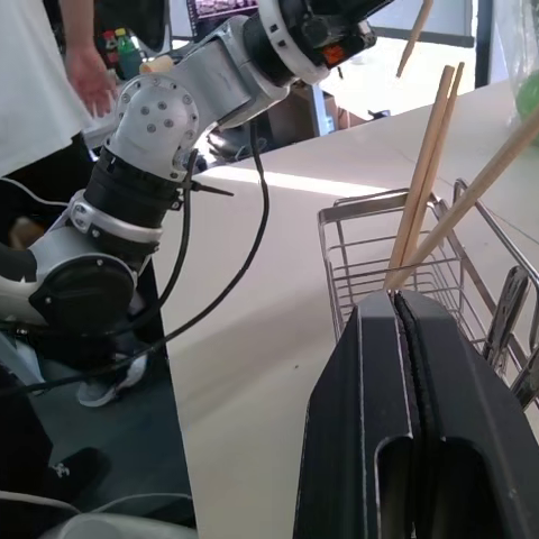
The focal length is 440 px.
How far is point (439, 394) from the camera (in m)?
0.062
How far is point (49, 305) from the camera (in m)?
0.284
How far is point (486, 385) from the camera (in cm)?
6.5
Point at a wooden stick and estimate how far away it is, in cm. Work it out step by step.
Location: (441, 96)
Opposite edges: (394, 267), (450, 66)
Apparent size = sqrt((450 - 394)^2 + (267 - 66)^2) = 209 px
Actual size ≈ 13.6 cm
Distance from the camera = focal length * actual size / apparent size = 440 * 13.6 / 209 = 28.6 cm
